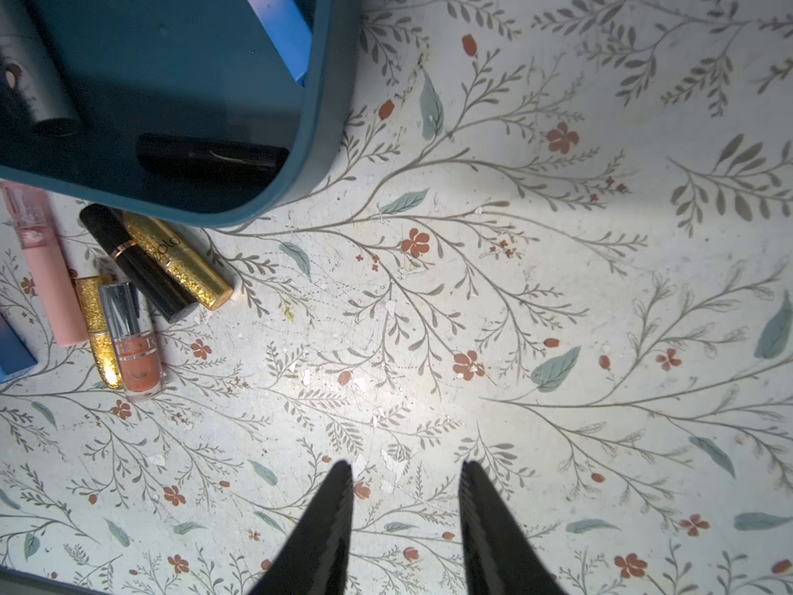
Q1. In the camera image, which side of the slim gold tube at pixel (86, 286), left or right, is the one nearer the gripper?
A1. right

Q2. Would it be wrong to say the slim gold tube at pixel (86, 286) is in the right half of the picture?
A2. yes

